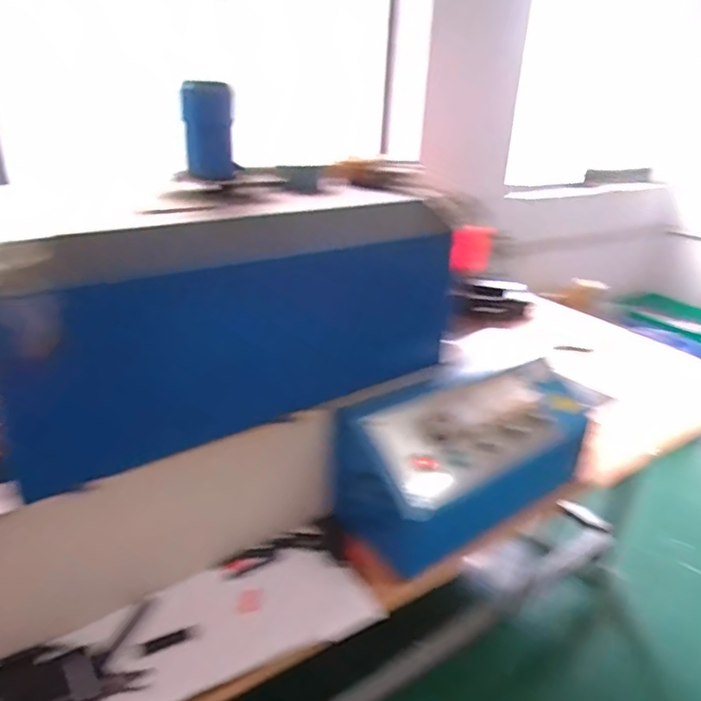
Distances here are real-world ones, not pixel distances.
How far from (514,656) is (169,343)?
134.3cm

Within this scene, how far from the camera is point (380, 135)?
75.17 inches

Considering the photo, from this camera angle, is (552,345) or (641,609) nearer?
(552,345)

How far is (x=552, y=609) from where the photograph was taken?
1614 mm

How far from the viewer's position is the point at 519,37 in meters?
2.020

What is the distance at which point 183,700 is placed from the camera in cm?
67.7

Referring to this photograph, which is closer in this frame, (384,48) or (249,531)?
(249,531)

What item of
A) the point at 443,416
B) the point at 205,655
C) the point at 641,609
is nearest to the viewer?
the point at 205,655

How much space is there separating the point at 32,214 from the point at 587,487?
1125 mm

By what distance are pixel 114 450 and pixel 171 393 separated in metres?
0.123

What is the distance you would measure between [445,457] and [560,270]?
207.1cm

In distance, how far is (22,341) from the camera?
0.647 meters

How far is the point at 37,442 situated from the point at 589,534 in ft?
4.972

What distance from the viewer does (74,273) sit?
2.036ft

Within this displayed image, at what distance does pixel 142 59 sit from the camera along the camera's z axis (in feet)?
4.741

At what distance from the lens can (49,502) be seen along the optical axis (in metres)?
0.673

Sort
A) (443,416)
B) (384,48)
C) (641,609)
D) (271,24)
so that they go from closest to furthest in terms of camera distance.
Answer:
(443,416)
(271,24)
(384,48)
(641,609)

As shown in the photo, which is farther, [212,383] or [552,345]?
[552,345]

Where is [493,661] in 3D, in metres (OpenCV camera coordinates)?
(0.398, 0.868, 1.548)

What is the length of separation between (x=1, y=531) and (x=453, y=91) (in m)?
1.952

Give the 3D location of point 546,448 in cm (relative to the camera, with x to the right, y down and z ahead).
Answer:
(35.4, 17.6, 100.0)

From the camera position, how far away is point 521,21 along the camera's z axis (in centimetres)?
198.9

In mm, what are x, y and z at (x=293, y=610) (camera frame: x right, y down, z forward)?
(-82, 377, 805)
